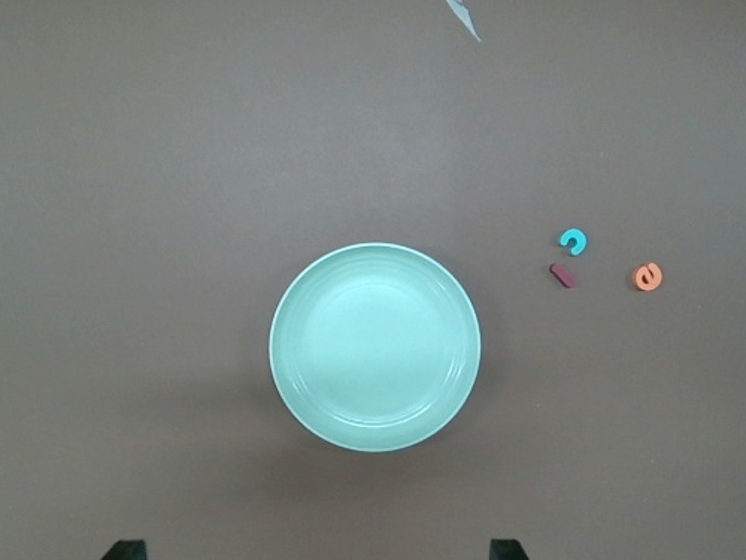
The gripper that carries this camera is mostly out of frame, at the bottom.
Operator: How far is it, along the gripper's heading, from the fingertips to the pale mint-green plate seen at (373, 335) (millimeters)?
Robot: 397
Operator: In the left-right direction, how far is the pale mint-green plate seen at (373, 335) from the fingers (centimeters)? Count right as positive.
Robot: 2.6
